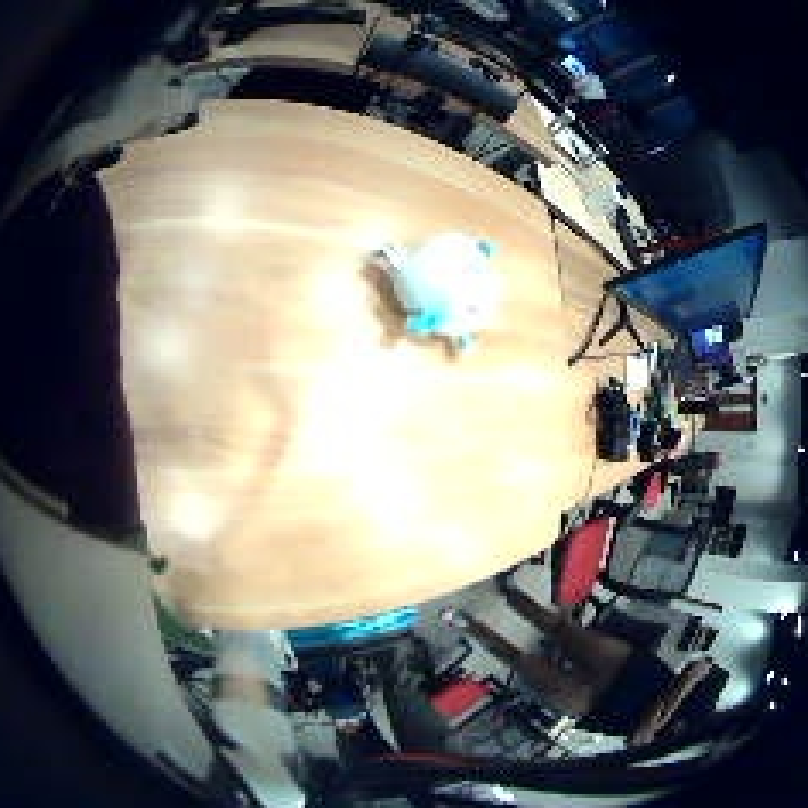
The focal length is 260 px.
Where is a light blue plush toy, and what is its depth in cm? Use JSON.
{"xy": [446, 285], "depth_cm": 24.0}
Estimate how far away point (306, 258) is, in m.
0.255
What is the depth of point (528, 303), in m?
0.427
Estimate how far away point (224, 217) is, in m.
0.206
